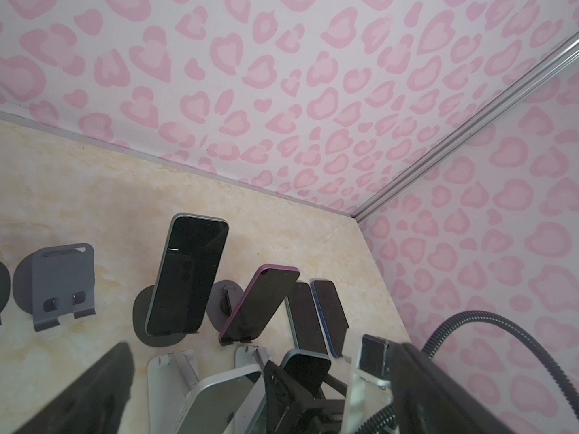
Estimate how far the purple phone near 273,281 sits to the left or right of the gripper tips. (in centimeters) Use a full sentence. Seen from the wrist camera, the purple phone near 273,281 is offset from the fingertips by 2.0 cm to the right.
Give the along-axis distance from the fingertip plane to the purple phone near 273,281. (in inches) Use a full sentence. Along the gripper's pointing direction, the purple phone near 273,281 lies ahead of the fingertips by 9.0 in.
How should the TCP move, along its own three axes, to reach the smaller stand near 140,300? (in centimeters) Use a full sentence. Shift 16.8 cm to the left, 20.0 cm down and 22.8 cm forward.
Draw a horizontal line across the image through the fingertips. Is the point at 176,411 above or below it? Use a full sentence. The point at 176,411 appears below the fingertips in the image.
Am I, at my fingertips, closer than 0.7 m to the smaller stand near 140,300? Yes.
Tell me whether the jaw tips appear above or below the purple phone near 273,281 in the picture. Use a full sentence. The jaw tips appear below the purple phone near 273,281 in the picture.
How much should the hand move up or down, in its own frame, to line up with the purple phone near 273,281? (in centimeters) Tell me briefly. You'd move 17.0 cm down.
